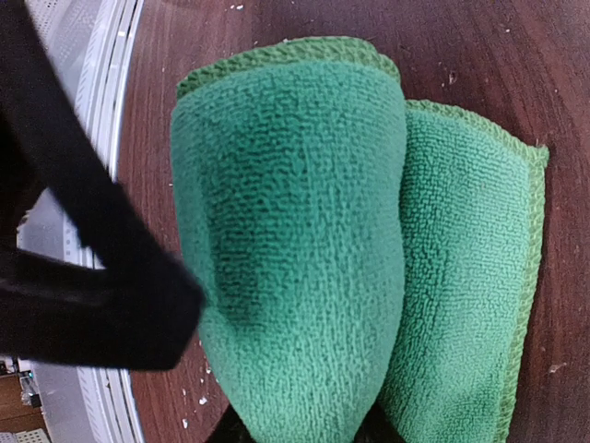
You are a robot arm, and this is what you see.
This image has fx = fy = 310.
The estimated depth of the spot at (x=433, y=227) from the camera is 2.9 in.
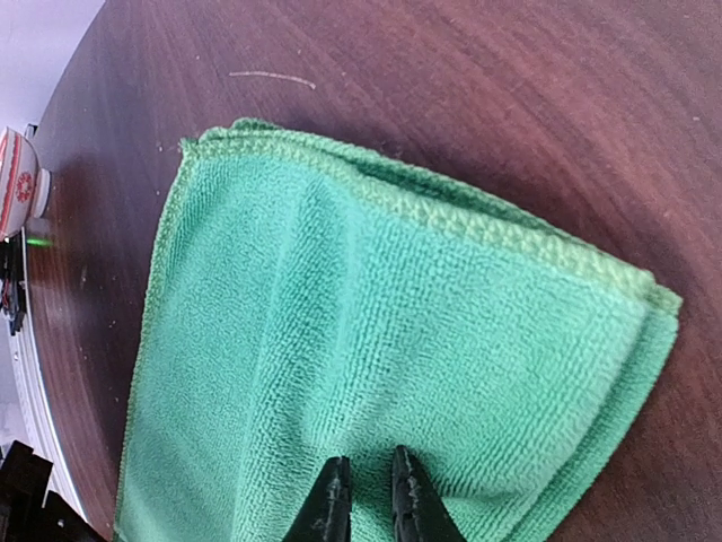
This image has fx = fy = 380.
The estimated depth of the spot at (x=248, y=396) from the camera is 4.6 in.
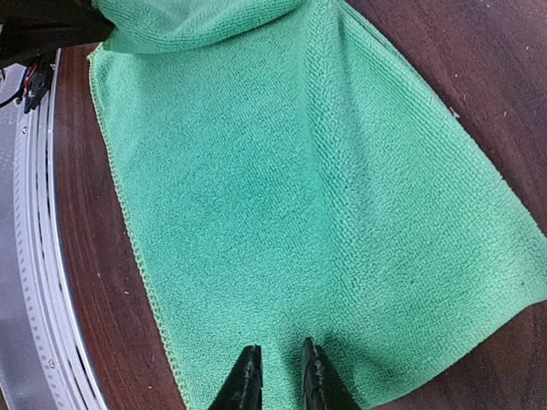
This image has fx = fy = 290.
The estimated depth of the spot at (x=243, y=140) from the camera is 4.7 in.
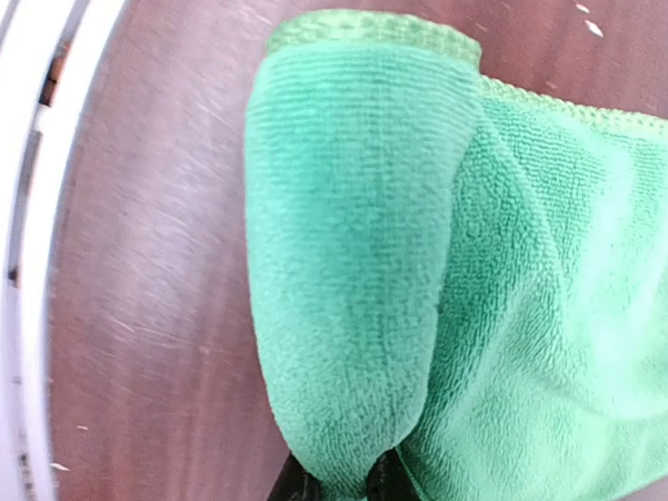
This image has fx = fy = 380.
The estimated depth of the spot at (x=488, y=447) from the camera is 4.4 in.
